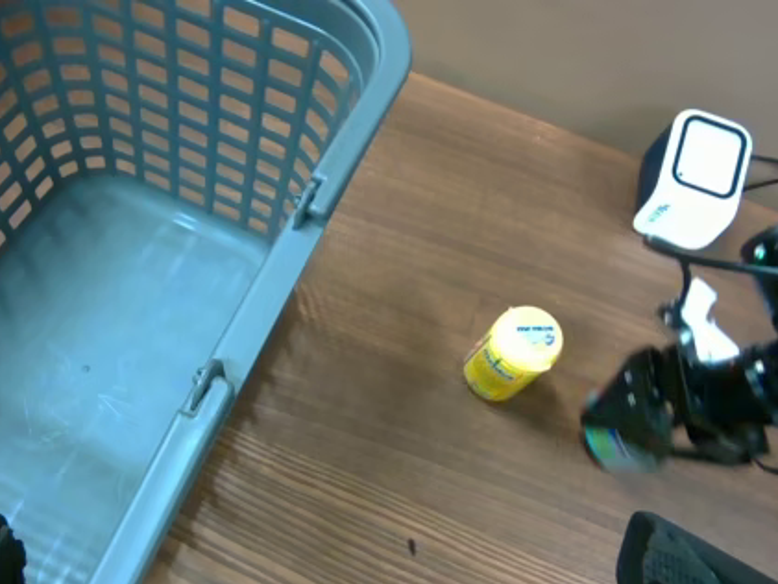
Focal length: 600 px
Current distance from fingertips to the tin can? -> Distance from the claw tips to the tin can is estimated at 41.7 centimeters.
